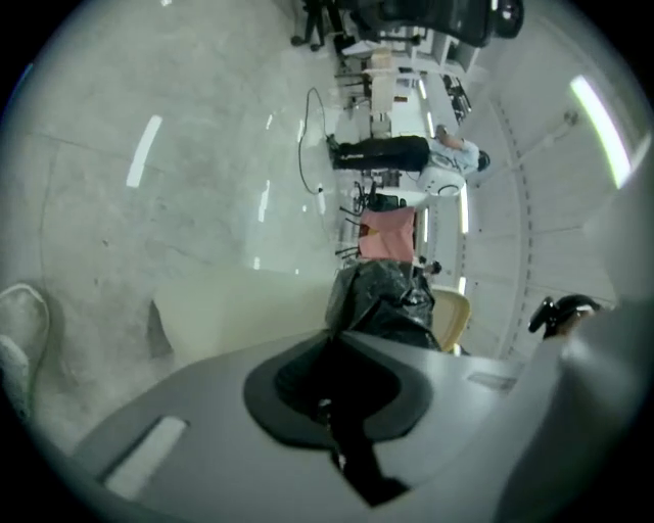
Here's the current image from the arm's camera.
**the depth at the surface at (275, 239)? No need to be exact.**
That's 65 cm.

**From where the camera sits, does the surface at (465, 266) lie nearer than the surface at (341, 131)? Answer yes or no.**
No

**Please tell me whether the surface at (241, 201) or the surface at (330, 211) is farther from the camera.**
The surface at (330, 211), I'd say.

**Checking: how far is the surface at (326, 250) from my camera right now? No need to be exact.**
Approximately 145 cm.

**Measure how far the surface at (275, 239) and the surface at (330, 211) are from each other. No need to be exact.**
~92 cm

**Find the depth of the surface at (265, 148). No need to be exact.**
The surface at (265, 148) sits about 50 cm away.

